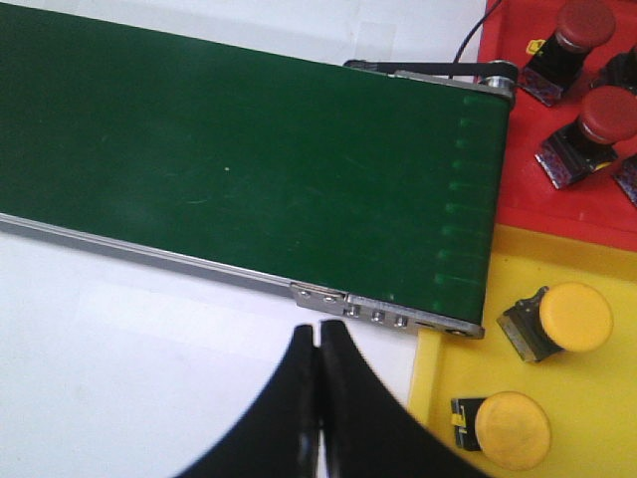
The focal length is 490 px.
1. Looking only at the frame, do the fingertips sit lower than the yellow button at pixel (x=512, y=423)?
No.
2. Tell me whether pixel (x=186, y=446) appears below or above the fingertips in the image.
Pixel (x=186, y=446) appears below the fingertips in the image.
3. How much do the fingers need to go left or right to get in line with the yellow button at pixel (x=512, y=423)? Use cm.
Lining my fingers up with the yellow button at pixel (x=512, y=423) takes a sideways move of 9.7cm right.
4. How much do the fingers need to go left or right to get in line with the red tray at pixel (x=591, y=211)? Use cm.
Lining my fingers up with the red tray at pixel (x=591, y=211) takes a sideways move of 19.8cm right.
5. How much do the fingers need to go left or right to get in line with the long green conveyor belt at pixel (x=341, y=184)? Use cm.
Lining my fingers up with the long green conveyor belt at pixel (x=341, y=184) takes a sideways move of 1.2cm right.
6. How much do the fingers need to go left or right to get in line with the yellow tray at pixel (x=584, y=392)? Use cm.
Lining my fingers up with the yellow tray at pixel (x=584, y=392) takes a sideways move of 17.3cm right.
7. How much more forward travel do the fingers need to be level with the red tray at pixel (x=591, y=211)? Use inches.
Depth-wise, along the approach, the red tray at pixel (x=591, y=211) lies in front of the fingers by 9.7in.
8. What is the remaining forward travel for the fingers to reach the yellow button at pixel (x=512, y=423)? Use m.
The forward distance from the fingertips along the approach axis to the yellow button at pixel (x=512, y=423) is 0.105m.
